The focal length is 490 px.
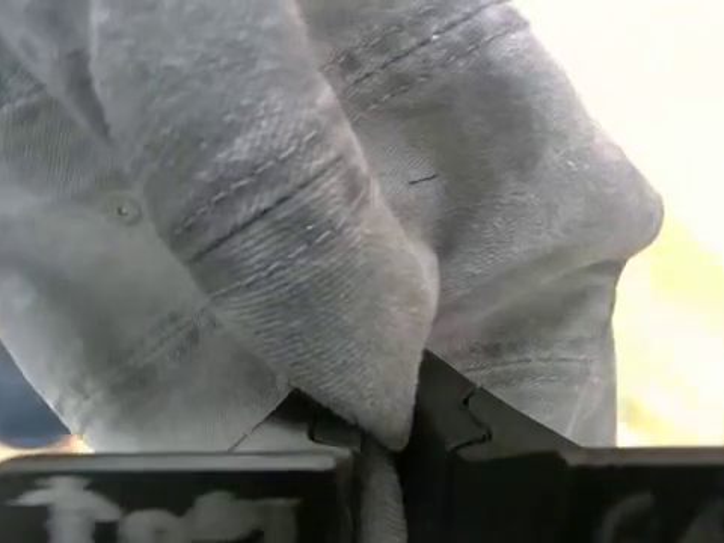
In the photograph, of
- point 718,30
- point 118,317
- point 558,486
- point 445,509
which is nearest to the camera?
point 558,486

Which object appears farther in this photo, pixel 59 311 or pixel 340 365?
pixel 59 311

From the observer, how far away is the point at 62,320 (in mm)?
108

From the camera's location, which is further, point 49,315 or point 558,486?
point 49,315

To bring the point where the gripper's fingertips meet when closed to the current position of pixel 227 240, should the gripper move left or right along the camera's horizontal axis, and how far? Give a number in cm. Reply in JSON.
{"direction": "left", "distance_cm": 2.5}

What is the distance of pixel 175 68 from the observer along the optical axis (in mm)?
71

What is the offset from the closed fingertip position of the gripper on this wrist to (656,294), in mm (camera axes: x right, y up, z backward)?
(169, 5, -186)

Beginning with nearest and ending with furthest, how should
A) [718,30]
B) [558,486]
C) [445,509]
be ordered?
[558,486], [445,509], [718,30]

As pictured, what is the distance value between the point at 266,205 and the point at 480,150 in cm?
5.2

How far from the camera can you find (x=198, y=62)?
0.071 meters

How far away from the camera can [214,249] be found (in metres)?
0.074

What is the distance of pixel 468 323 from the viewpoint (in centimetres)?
10.5

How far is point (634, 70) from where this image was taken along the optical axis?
304mm

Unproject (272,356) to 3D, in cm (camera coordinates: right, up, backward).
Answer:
(-1.4, -1.4, -7.7)

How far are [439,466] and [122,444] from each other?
0.078 metres

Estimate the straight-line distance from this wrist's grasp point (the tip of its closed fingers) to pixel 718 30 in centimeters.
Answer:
30.6

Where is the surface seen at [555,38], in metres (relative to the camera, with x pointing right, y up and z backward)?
(0.123, 0.149, -0.318)

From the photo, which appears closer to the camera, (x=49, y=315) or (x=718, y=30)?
(x=49, y=315)

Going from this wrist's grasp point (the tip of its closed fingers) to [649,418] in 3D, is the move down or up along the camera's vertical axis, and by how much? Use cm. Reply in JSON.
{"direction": "down", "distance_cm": 6.7}

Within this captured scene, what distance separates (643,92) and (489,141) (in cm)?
25.9

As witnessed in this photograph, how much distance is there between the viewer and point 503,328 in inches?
4.25

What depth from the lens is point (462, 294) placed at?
0.334 ft

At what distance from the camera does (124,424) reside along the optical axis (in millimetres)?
107

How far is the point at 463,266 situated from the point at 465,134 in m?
0.027

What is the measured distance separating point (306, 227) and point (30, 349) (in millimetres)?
84

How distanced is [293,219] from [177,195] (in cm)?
1.9

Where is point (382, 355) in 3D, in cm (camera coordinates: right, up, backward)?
(0.3, -1.3, -7.5)
